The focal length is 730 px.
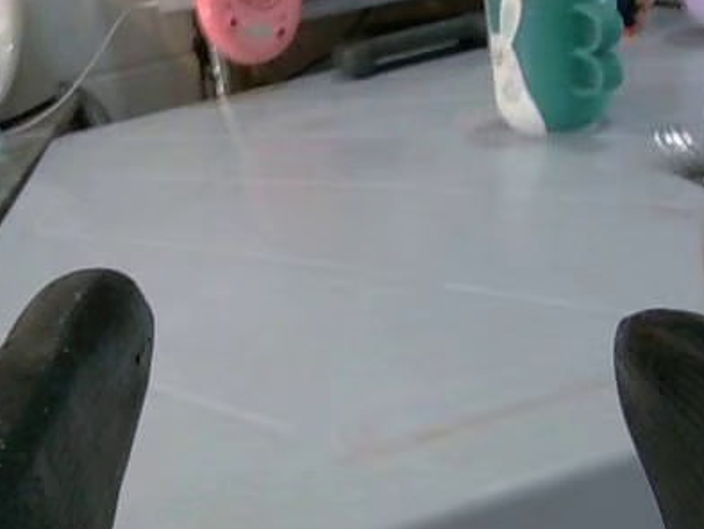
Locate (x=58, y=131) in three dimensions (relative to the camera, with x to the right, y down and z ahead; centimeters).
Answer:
(-36.3, -16.4, 87.9)

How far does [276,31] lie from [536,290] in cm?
58.7

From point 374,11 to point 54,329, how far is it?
875mm

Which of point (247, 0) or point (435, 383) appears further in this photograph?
point (247, 0)

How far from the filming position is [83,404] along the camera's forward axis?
7.5 cm

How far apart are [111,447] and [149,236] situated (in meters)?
0.36

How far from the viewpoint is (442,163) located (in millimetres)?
457

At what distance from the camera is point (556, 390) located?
0.23 metres

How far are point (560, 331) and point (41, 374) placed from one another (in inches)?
8.35

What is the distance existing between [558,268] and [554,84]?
0.600ft

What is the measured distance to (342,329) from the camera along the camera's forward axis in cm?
28.4

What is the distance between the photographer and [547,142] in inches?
18.15

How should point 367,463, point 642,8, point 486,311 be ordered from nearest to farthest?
point 367,463, point 486,311, point 642,8

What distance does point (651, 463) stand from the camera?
93 mm

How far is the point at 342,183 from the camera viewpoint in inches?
18.12

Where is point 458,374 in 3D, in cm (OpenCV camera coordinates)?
(3.5, 3.7, 24.3)

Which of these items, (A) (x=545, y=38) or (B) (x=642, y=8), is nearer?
(A) (x=545, y=38)

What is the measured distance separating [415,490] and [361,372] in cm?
6.3

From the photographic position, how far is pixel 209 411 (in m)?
0.25

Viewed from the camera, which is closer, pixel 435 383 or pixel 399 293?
pixel 435 383

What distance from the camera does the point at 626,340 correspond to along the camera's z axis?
10.2 cm

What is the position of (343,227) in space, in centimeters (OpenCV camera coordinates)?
(-0.5, -2.0, 38.7)

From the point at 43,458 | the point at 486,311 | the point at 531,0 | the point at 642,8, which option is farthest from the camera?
the point at 642,8
